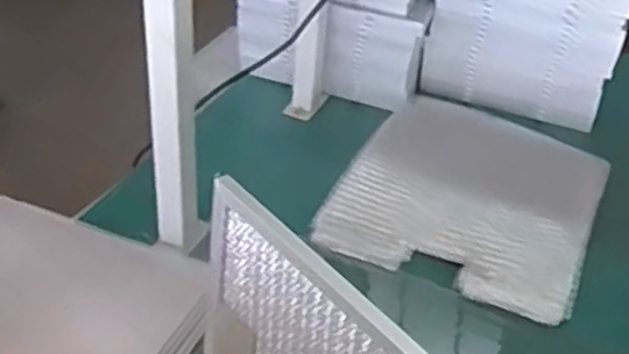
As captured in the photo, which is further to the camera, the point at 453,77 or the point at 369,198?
the point at 453,77

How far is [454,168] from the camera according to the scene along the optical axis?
2.853ft

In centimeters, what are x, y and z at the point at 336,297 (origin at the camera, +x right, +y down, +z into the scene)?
(1.2, 6.7, 41.3)

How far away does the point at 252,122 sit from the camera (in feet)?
3.581

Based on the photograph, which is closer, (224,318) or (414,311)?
(224,318)

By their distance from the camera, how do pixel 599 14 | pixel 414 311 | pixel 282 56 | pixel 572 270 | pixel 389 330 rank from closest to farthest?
pixel 389 330, pixel 572 270, pixel 599 14, pixel 282 56, pixel 414 311

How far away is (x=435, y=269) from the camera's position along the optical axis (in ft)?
2.652

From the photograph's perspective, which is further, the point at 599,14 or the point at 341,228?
the point at 599,14

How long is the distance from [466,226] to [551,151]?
5.39 inches

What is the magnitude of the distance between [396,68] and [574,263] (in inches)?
14.33

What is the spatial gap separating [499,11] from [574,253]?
1.219ft

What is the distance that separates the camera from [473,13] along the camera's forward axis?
1.011m

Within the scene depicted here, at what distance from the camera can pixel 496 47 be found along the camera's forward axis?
1027 mm

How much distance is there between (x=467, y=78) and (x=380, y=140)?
0.231 m

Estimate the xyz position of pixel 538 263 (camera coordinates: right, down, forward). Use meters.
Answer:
(0.239, 0.092, 0.786)

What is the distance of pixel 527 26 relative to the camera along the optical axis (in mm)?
991

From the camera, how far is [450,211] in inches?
33.08

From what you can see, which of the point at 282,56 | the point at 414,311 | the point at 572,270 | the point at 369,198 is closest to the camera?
the point at 572,270

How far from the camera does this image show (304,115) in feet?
3.447

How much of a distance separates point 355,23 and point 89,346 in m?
0.523

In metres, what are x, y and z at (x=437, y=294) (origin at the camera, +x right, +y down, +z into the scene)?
(0.231, 0.220, 1.396)

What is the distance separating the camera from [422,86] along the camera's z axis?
1.101m

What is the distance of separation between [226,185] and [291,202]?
62.4 cm
